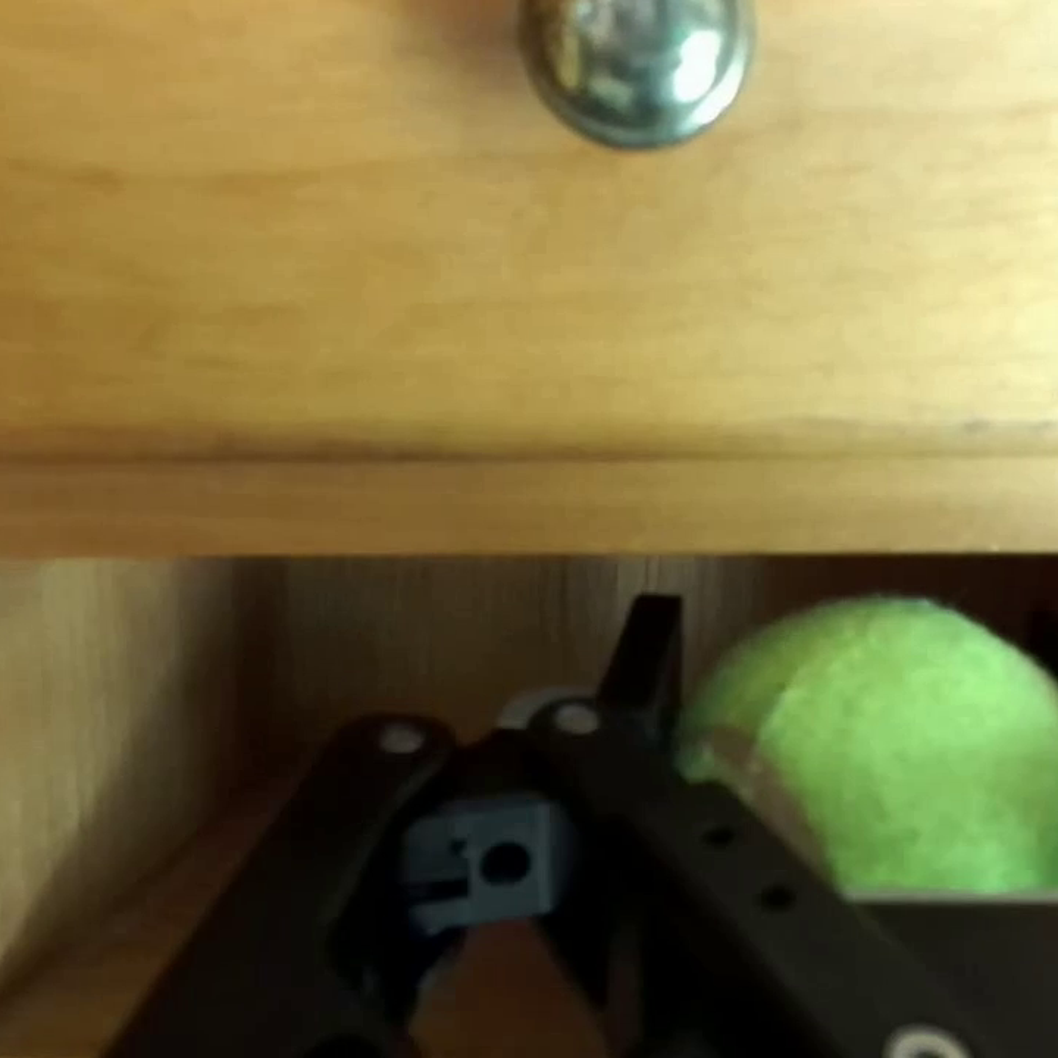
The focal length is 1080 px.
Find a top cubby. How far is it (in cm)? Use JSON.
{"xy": [34, 736], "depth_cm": 16.8}
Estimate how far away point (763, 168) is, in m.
0.113
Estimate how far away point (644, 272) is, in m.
0.114
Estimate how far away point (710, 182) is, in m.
0.113
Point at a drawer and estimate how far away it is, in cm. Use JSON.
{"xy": [644, 307], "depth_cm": 11.5}
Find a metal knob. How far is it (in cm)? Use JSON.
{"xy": [637, 68], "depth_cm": 9.6}
